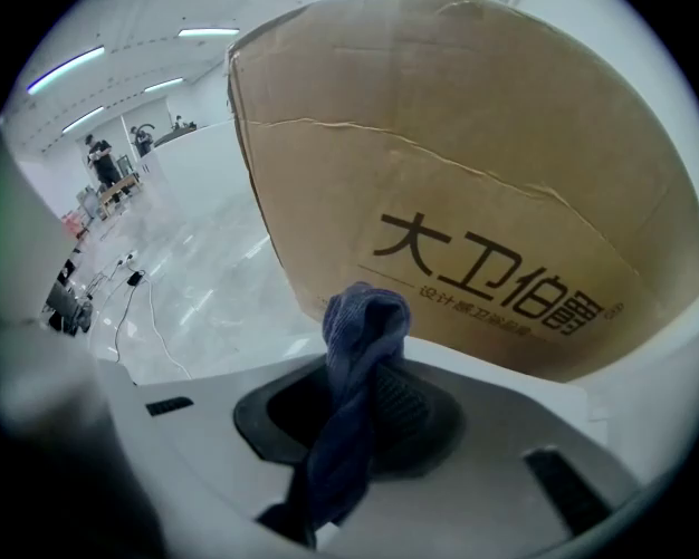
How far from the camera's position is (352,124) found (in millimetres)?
123

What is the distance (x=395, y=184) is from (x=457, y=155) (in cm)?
6.3

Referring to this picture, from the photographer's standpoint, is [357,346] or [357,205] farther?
[357,205]

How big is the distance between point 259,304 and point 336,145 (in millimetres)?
614

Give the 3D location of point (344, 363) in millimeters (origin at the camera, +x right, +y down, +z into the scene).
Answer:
(-3, 49, 94)

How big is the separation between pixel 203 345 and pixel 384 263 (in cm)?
68.7

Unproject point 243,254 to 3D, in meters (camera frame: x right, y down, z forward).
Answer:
(-0.529, -0.120, 0.757)

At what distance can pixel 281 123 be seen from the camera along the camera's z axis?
14.4cm

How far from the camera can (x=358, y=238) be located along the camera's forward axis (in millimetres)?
221

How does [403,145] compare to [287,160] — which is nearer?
[403,145]

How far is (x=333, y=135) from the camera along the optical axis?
137 mm

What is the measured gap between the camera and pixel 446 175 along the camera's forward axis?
0.399 ft

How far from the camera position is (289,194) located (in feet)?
0.723

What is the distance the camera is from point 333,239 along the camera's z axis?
0.805 feet

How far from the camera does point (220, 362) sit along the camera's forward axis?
0.455 meters

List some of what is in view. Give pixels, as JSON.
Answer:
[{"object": "dark blue cloth", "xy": [363, 327]}]

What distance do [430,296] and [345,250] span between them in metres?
0.143

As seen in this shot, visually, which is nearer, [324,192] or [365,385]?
[365,385]
